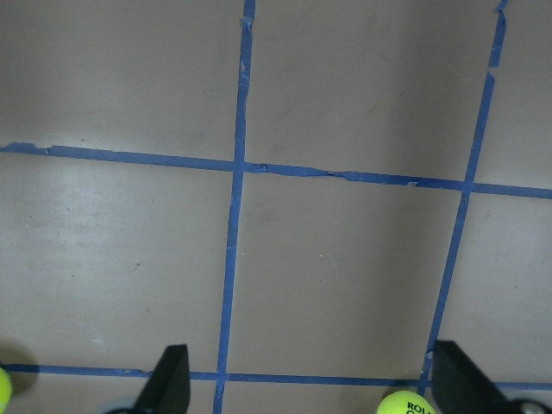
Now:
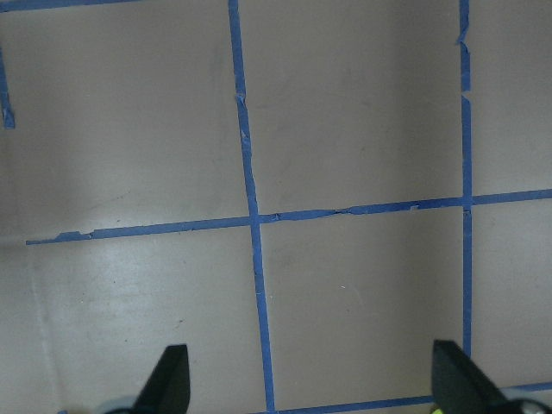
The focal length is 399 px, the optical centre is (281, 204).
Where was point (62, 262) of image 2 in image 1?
[10, 176]
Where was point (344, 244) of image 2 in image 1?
[331, 210]
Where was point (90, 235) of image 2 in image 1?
[48, 151]
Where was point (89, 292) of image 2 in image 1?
[37, 216]
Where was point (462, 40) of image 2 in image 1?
[502, 9]
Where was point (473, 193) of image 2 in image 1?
[475, 180]
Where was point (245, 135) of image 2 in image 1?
[244, 68]
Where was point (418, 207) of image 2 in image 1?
[416, 184]
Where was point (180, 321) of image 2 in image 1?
[138, 264]
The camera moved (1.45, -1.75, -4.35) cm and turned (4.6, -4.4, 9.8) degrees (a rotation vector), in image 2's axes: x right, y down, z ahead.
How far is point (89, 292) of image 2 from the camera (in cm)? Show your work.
Match in image 1: (37, 216)
Lens distortion: small
Corrected for the turn = (37, 216) rotated by (-4.6, 4.4, -9.8) degrees = (83, 284)
Parallax in y = 284 - 292 = -8 px, too small to triangulate
Depth ≈ 44.4 cm
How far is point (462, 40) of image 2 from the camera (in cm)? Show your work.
Match in image 1: (502, 9)
Lens distortion: small
Corrected for the turn = (502, 9) rotated by (-4.6, 4.4, -9.8) degrees = (499, 3)
Parallax in x = 499 - 462 = 37 px
Pixels from centre = 499 - 281 = 218 px
Depth = (focal length × move right - pixels from centre × move ahead) / parallax = (399 × 1.45 - 218 × (-4.35)) / 37 = (578.55 - (-948.3)) / 37 = 1526.85 / 37 = 41.3 cm
